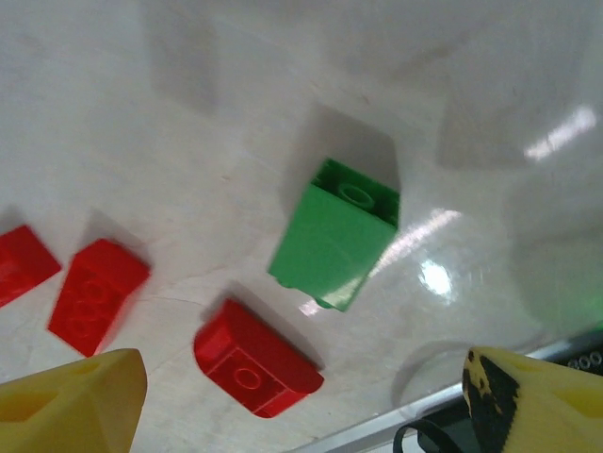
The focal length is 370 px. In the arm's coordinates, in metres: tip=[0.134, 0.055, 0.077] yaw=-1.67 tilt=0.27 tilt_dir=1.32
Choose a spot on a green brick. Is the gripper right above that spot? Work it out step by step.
Green brick: pixel (334, 236)
Going straight down, the gripper lands at: (332, 284)
Offset right in the picture ≈ 0.000 m
Offset up in the picture ≈ 0.018 m
Picture right, in the arm's axes = (cos(yaw), sin(yaw)) = (cos(-1.67), sin(-1.67)) = (-0.099, -0.995)
Picture up, in the arm's axes = (-sin(yaw), cos(yaw)) = (0.995, -0.099)
Move = offset right × picture right + offset up × picture up = 0.000 × (-0.099, -0.995) + 0.018 × (0.995, -0.099) = (0.018, -0.002) m
Target = tip + move = (0.134, 0.055) + (0.018, -0.002) = (0.152, 0.053) m
Length of the move = √(0.018² + (-0.002)²) = 0.018 m
Lined up (within 0.02 m)? 0.018 < 0.02, so yes
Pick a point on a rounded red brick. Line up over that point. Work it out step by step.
Rounded red brick: pixel (254, 363)
Going straight down, the gripper lands at: (332, 284)
Offset right in the picture ≈ -0.038 m
Offset up in the picture ≈ -0.059 m
Picture right, in the arm's axes = (cos(yaw), sin(yaw)) = (cos(-1.67), sin(-1.67)) = (-0.099, -0.995)
Picture up, in the arm's axes = (-sin(yaw), cos(yaw)) = (0.995, -0.099)
Move = offset right × picture right + offset up × picture up = -0.038 × (-0.099, -0.995) + (-0.059) × (0.995, -0.099) = (-0.055, 0.044) m
Target = tip + move = (0.134, 0.055) + (-0.055, 0.044) = (0.079, 0.099) m
Length of the move = √((-0.055)² + 0.044²) = 0.070 m
Lined up to begin with (within 0.02 m)? 0.070 ≥ 0.02, so no
